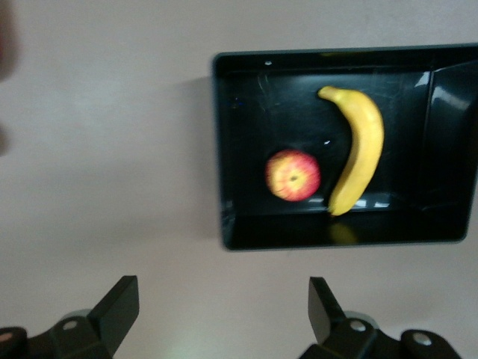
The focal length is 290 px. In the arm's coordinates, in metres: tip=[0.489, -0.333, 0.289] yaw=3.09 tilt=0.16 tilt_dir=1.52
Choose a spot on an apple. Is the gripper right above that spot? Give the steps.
Apple: at (293, 171)
Where the gripper would land: (234, 176)
Offset right in the image ≈ 0.080 m
Offset up in the image ≈ 0.020 m
Image right, in the arm's axes = (cos(yaw), sin(yaw)) = (cos(3.09), sin(3.09)) = (-0.999, 0.052)
Image up, in the arm's axes = (-sin(yaw), cos(yaw)) = (-0.052, -0.999)
Move = offset right × image right + offset up × image up = 0.080 × (-0.999, 0.052) + 0.020 × (-0.052, -0.999) = (-0.081, -0.016) m
Goal = tip + move = (0.489, -0.333) + (-0.081, -0.016) = (0.408, -0.349) m
Length of the move = √((-0.081)² + (-0.016)²) = 0.083 m
Lined up (within 0.02 m)? 0.083 ≥ 0.02, so no
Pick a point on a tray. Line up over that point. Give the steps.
Tray: at (417, 198)
Where the gripper would land: (234, 176)
Offset right in the image ≈ 0.288 m
Offset up in the image ≈ -0.040 m
Image right, in the arm's axes = (cos(yaw), sin(yaw)) = (cos(3.09), sin(3.09)) = (-0.999, 0.052)
Image up, in the arm's axes = (-sin(yaw), cos(yaw)) = (-0.052, -0.999)
Move = offset right × image right + offset up × image up = 0.288 × (-0.999, 0.052) + (-0.040) × (-0.052, -0.999) = (-0.286, 0.055) m
Goal = tip + move = (0.489, -0.333) + (-0.286, 0.055) = (0.203, -0.278) m
Length of the move = √((-0.286)² + 0.055²) = 0.291 m
Already lined up (within 0.02 m)? 0.291 ≥ 0.02, so no
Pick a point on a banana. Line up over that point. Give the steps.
Banana: at (359, 108)
Where the gripper would land: (234, 176)
Offset right in the image ≈ 0.174 m
Offset up in the image ≈ 0.099 m
Image right, in the arm's axes = (cos(yaw), sin(yaw)) = (cos(3.09), sin(3.09)) = (-0.999, 0.052)
Image up, in the arm's axes = (-sin(yaw), cos(yaw)) = (-0.052, -0.999)
Move = offset right × image right + offset up × image up = 0.174 × (-0.999, 0.052) + 0.099 × (-0.052, -0.999) = (-0.179, -0.090) m
Goal = tip + move = (0.489, -0.333) + (-0.179, -0.090) = (0.310, -0.423) m
Length of the move = √((-0.179)² + (-0.090)²) = 0.200 m
Already lined up (within 0.02 m)? 0.200 ≥ 0.02, so no
